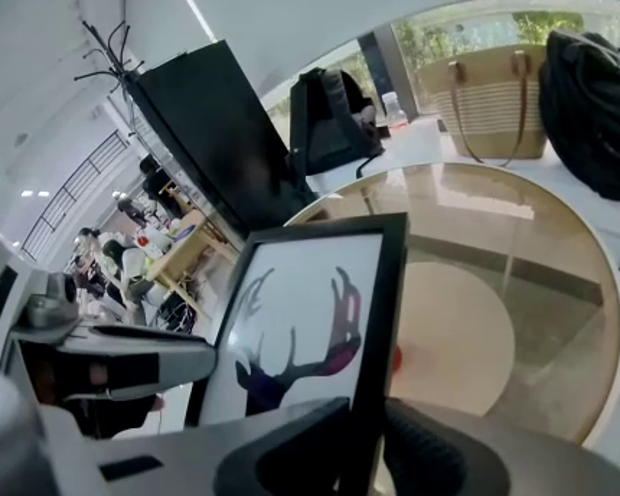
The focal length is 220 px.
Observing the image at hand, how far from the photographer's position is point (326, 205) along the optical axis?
538 mm

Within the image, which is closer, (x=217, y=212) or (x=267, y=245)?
(x=267, y=245)

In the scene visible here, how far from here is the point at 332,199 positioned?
21.06 inches

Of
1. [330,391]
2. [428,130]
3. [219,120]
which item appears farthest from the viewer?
[219,120]

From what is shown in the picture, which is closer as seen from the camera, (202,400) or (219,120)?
(202,400)

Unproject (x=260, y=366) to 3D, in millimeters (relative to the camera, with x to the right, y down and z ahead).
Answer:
(-36, 77, 134)

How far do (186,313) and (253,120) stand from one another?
1.253 meters

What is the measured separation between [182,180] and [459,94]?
3.285 feet

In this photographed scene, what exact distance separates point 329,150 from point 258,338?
78.4 cm

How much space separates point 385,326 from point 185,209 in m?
2.672

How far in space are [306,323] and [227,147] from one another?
0.857 m

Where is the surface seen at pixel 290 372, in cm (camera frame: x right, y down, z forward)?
(-1.5, 7.5, 12.2)

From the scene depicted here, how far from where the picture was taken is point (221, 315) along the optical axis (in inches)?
6.70

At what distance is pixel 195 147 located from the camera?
29.39 inches

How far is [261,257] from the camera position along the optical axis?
0.181m

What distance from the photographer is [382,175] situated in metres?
0.488

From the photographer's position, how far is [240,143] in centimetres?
83.7

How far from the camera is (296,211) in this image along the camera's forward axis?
1.043m

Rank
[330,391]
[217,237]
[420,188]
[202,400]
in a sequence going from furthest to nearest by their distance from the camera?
[217,237] → [420,188] → [202,400] → [330,391]

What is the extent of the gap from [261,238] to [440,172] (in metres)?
0.407

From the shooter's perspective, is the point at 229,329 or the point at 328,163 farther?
the point at 328,163

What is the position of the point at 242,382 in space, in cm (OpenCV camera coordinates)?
(-5.0, 8.9, 13.4)

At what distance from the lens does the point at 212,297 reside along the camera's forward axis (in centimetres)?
158.0
